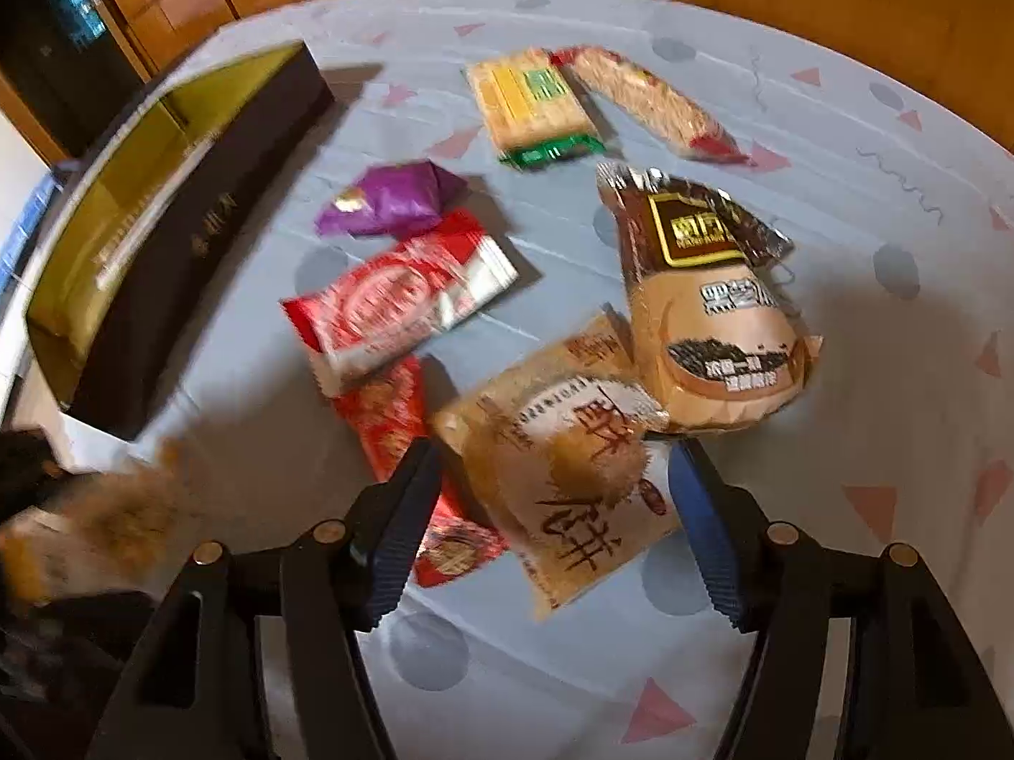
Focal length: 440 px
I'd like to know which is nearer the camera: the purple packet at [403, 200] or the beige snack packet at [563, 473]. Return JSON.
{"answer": "beige snack packet"}

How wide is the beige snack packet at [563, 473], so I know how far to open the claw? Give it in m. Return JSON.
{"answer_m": 0.063}

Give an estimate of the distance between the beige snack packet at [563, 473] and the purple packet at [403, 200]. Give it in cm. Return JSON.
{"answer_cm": 11.8}

